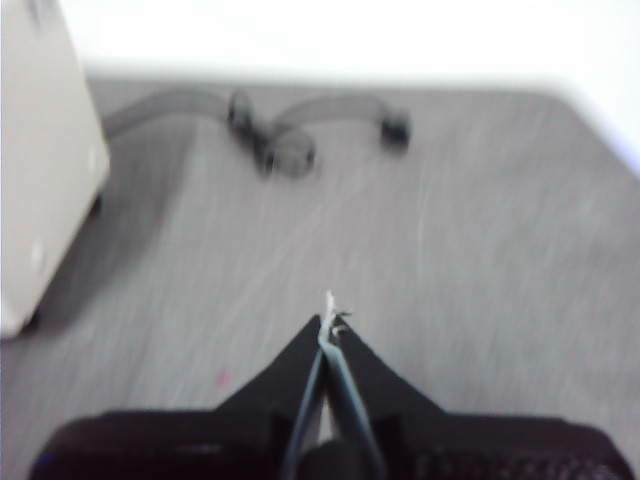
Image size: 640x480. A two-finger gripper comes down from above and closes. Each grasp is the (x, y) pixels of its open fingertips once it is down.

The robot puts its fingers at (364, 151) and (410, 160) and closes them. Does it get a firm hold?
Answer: No

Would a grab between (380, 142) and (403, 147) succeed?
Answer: No

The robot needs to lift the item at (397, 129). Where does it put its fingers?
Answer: [[370, 140], [414, 149]]

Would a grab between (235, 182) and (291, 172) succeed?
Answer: No

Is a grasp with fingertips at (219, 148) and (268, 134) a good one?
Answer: Yes

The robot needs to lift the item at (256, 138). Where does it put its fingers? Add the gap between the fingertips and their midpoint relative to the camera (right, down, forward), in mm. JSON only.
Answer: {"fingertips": [[222, 151], [274, 143]], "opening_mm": 63, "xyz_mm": [-94, -109, 536]}

